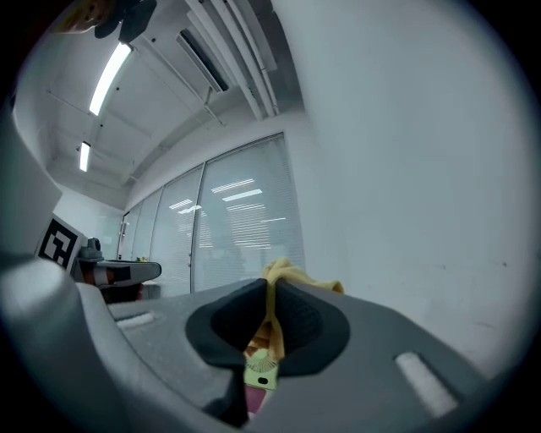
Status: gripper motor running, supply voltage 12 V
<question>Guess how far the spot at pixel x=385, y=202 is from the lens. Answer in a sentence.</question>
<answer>The depth is 25.2 cm.</answer>
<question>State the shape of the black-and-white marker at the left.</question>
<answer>The marker is square.</answer>
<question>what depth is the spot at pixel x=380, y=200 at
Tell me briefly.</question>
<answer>About 27.0 cm from the camera.</answer>
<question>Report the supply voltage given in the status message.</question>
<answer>The supply voltage is 12 V.</answer>
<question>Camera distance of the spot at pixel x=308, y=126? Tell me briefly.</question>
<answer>Approximately 110.4 cm.</answer>
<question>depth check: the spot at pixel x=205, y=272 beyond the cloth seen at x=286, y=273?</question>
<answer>Yes</answer>
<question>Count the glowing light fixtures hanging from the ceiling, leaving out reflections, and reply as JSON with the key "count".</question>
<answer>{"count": 2}</answer>
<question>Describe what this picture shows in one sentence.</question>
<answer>A wide-angle view from a gripper shows its dark jaws around a yellowish cloth-like item, in a white room with glass panels and ceiling lights.</answer>
